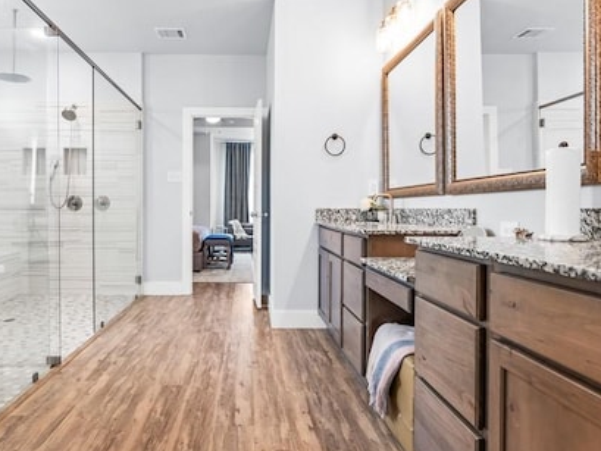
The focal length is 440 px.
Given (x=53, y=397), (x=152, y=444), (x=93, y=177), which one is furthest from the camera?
(x=93, y=177)

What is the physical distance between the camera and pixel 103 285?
11.2 ft

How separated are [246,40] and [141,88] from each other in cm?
125

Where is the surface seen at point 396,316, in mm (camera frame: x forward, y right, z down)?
(2256, 457, 446)

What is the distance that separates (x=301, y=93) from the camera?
354cm

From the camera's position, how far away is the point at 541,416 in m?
0.94

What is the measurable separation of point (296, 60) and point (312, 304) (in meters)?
1.97

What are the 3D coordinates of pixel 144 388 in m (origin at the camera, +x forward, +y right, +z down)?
(2.24, -0.82, 0.85)

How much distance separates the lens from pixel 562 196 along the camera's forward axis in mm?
1313

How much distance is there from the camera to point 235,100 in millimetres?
4781

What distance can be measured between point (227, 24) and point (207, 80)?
0.90m

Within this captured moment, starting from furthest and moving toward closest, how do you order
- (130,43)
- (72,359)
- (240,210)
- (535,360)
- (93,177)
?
1. (240,210)
2. (130,43)
3. (93,177)
4. (72,359)
5. (535,360)

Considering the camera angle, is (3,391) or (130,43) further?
(130,43)

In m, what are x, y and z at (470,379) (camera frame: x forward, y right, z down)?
(1.19, 0.43, 0.39)

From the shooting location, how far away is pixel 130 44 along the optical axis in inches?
169

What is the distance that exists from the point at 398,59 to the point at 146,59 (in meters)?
2.81

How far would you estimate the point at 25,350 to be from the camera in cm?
223

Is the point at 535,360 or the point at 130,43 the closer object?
the point at 535,360

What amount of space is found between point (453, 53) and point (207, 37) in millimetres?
2612

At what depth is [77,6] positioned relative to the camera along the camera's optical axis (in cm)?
345

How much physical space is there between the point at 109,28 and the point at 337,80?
219 cm

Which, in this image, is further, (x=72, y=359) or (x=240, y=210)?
(x=240, y=210)

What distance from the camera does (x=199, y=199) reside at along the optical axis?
884 cm
